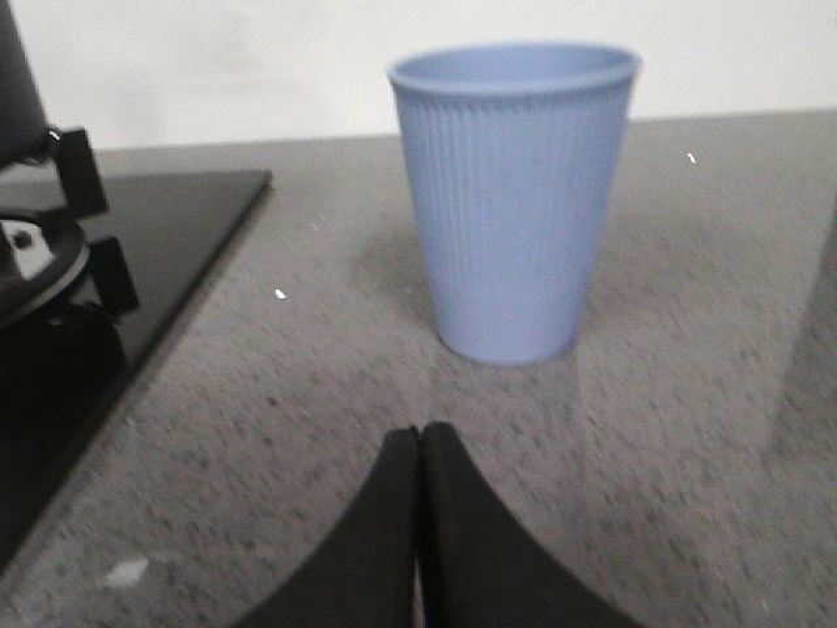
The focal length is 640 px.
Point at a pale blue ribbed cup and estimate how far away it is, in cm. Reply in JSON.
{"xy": [513, 127], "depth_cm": 18.6}
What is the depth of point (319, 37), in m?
0.501
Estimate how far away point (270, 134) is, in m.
0.541
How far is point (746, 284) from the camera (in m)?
0.288
